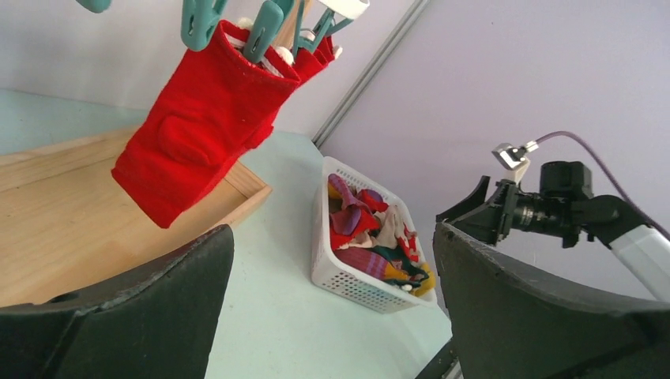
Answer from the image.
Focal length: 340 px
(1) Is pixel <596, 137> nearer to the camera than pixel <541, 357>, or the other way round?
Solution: pixel <541, 357>
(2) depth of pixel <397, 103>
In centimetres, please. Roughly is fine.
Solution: approx. 97 centimetres
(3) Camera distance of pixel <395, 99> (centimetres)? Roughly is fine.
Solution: approx. 97 centimetres
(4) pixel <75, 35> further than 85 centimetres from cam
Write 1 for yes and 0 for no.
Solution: 0
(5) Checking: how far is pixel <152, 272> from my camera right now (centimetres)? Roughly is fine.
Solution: approx. 9 centimetres
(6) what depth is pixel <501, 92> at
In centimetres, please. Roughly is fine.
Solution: approx. 81 centimetres
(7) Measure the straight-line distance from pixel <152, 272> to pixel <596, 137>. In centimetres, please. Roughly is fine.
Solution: approx. 87 centimetres
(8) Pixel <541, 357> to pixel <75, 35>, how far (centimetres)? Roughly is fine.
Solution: approx. 70 centimetres
